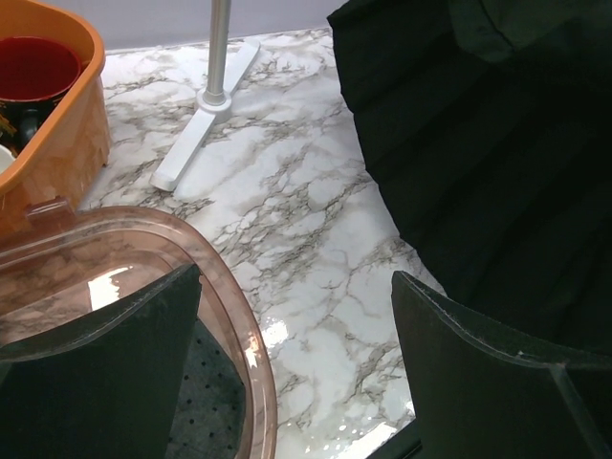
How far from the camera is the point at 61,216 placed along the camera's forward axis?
1.157 ft

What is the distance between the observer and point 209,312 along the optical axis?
383mm

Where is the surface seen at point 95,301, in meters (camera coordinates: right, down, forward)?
(-0.244, 0.077, 0.425)

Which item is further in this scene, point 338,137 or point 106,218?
point 338,137

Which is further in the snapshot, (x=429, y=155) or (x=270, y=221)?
(x=270, y=221)

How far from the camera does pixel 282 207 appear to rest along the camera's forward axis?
0.557 m

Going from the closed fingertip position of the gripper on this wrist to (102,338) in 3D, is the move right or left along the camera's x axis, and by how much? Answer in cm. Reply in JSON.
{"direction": "left", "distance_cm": 4.0}

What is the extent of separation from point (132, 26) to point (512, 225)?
65.6 cm

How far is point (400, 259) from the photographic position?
0.564m

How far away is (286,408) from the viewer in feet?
1.392

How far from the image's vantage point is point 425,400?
107mm

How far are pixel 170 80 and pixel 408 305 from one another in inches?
24.87

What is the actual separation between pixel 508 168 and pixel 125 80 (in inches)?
22.64

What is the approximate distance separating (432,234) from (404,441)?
0.252 metres

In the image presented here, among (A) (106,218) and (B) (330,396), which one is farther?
(B) (330,396)

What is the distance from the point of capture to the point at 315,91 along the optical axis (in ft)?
2.302

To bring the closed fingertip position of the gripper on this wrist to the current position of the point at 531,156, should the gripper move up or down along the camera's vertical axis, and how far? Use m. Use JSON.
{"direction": "up", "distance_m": 0.095}

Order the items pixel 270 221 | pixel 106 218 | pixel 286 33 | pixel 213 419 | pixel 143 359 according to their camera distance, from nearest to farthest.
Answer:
1. pixel 143 359
2. pixel 213 419
3. pixel 106 218
4. pixel 270 221
5. pixel 286 33

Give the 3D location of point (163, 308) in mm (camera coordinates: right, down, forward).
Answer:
(-45, 23, 116)

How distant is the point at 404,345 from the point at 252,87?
0.628m

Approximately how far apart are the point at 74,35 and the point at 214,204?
0.249m

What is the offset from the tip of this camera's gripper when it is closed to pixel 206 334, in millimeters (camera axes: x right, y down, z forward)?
(-96, 81, 223)

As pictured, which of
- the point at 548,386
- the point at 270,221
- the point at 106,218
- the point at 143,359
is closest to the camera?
the point at 548,386

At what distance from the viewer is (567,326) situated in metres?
0.387

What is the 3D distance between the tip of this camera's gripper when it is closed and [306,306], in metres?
0.350

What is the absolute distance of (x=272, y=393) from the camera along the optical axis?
0.323m

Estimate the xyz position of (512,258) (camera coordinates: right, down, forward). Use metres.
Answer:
(0.225, 0.027, 0.411)
